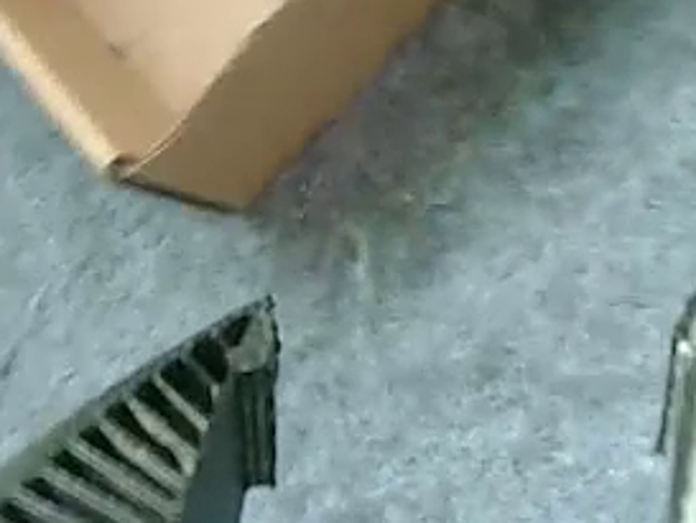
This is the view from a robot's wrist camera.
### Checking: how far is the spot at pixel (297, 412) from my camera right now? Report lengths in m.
roughly 0.247 m

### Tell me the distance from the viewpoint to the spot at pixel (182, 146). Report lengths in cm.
roughly 21.6 cm

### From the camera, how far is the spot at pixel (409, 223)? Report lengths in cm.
roughly 24.1 cm

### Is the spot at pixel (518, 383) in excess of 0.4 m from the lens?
no

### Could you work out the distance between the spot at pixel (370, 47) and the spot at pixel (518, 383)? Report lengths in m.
roughly 0.075 m

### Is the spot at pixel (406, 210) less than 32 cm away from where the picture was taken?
yes

